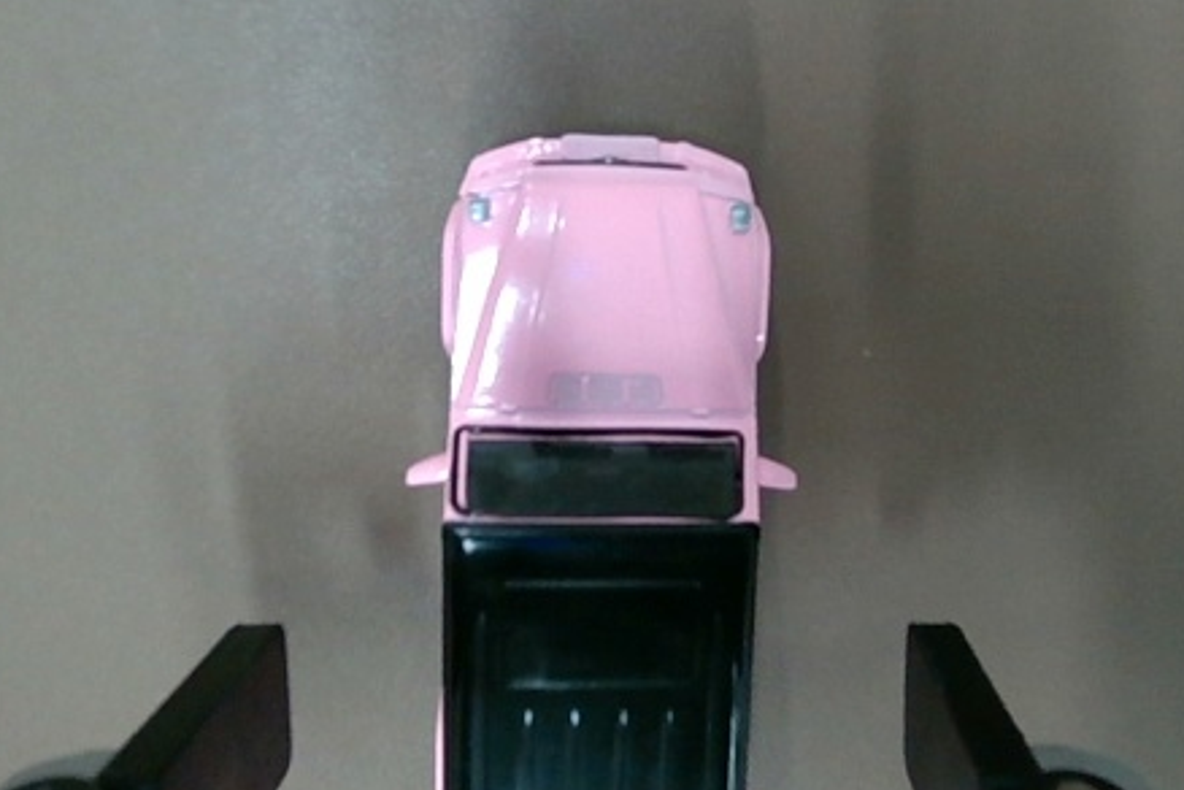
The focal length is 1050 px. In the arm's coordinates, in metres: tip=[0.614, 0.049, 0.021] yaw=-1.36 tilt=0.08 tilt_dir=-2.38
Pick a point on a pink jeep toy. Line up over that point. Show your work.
Pink jeep toy: pixel (601, 482)
Going straight down, the gripper lands at: (599, 643)
Offset right in the image ≈ 0.002 m
Offset up in the image ≈ 0.031 m
Image right, in the arm's axes = (cos(yaw), sin(yaw)) = (cos(-1.36), sin(-1.36)) = (0.209, -0.978)
Image up, in the arm's axes = (-sin(yaw), cos(yaw)) = (0.978, 0.209)
Move = offset right × image right + offset up × image up = 0.002 × (0.209, -0.978) + 0.031 × (0.978, 0.209) = (0.031, 0.005) m
Target = tip + move = (0.614, 0.049) + (0.031, 0.005) = (0.645, 0.054) m
Distance to move = √(0.031² + 0.005²) = 0.031 m
Lined up before moving (within 0.02 m)? 0.031 ≥ 0.02, so no
